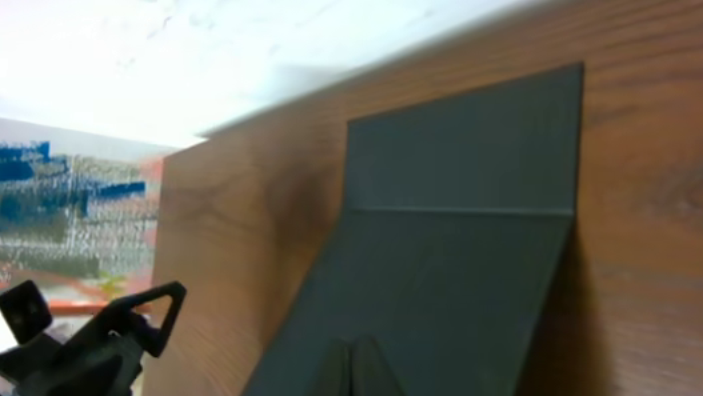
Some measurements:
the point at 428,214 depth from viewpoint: 286 mm.
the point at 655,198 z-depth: 186 mm.
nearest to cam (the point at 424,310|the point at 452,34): The point at 424,310.
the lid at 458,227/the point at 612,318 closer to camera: The point at 612,318.
